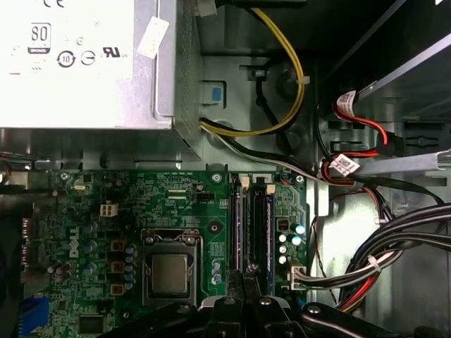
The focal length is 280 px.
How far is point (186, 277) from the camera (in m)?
0.236
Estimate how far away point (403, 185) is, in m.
0.180
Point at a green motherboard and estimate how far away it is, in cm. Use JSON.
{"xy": [132, 242], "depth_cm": 24.1}
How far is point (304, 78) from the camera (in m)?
0.183
